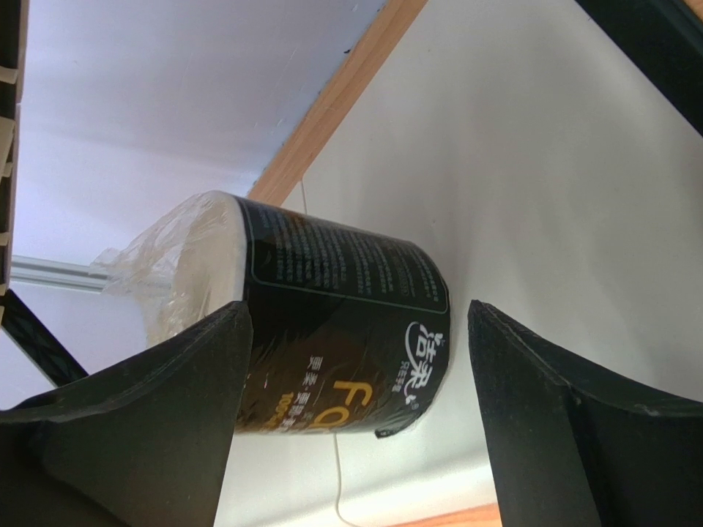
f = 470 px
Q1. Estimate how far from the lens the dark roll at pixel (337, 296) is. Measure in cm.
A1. Estimated at 18.2 centimetres.

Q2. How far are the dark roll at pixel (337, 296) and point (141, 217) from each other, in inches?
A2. Looks like 19.7 inches.

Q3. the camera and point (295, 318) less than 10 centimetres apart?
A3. no

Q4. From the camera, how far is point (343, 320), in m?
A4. I'd estimate 0.182 metres.

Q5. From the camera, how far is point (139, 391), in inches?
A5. Estimated at 3.2 inches.

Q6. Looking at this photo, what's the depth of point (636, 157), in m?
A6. The camera is 0.152 metres from point (636, 157).

